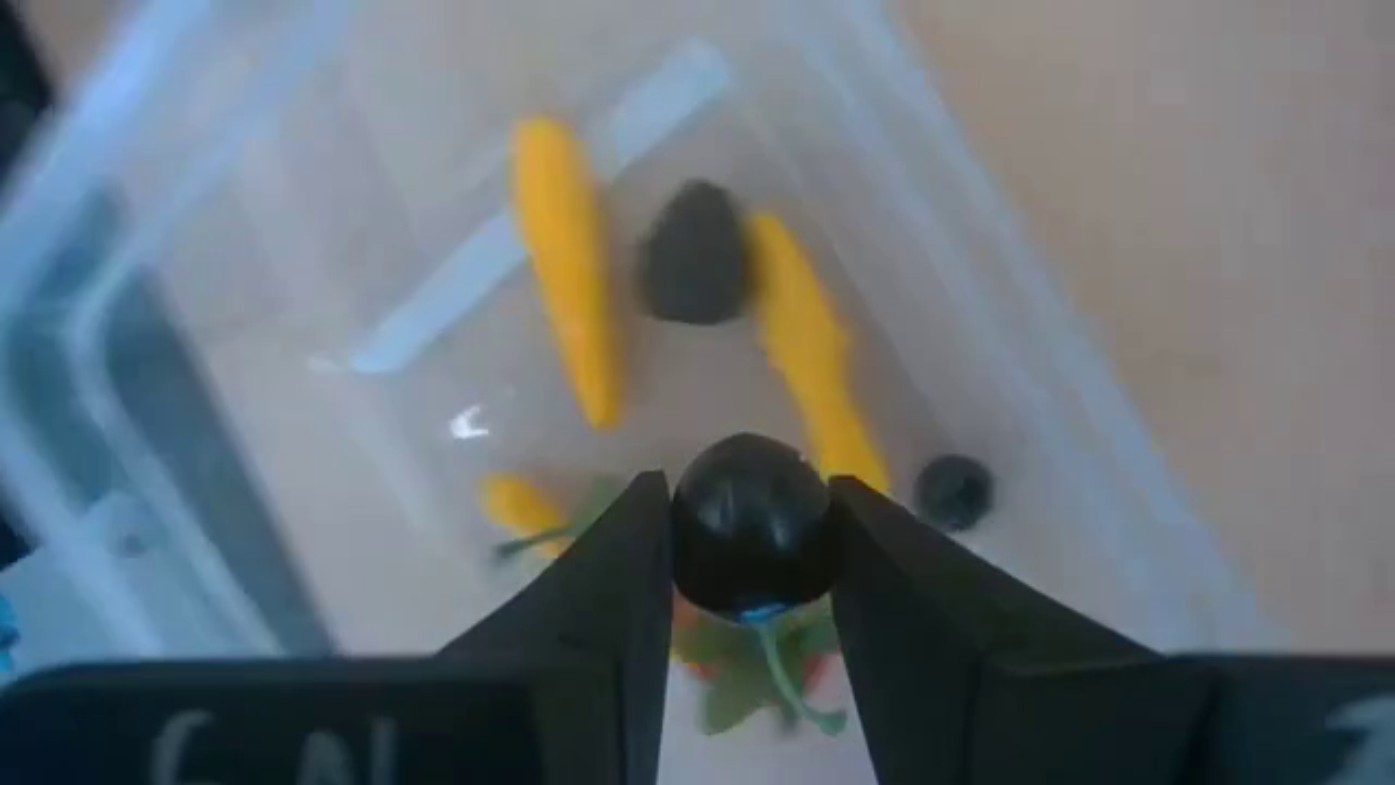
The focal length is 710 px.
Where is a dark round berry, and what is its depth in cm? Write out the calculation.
Position in the image: (955, 478)
Edge pixels: (926, 466), (980, 520)
Span in pixels = sqrt((980 - 926)**2 + (520 - 466)**2) = 76 px
True span ~ 1.5 cm
Distance = focal length * true span / span in pixels = 710 * 1.5 / 76 = 14.0 cm
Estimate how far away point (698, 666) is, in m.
0.169
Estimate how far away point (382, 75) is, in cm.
16.4
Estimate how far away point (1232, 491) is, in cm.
13.0
